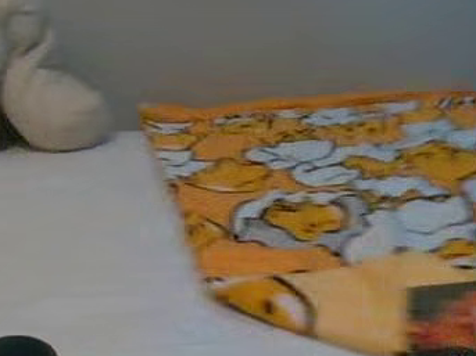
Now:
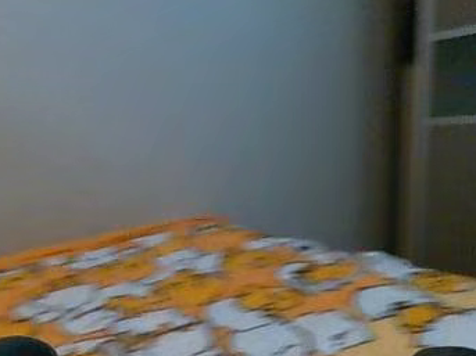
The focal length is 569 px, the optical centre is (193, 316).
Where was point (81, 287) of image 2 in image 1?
[316, 142]
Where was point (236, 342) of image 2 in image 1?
out of view
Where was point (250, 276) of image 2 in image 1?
out of view
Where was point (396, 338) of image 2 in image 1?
out of view
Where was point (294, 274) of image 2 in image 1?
out of view
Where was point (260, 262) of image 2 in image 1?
out of view
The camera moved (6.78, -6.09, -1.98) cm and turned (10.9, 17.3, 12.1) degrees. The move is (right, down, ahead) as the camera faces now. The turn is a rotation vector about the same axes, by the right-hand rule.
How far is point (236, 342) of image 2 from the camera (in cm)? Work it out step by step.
Match in image 1: out of view, so can't triangulate
Depth: about 75.5 cm
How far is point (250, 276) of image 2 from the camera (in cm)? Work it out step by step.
Match in image 1: out of view, so can't triangulate
Depth: about 98.1 cm
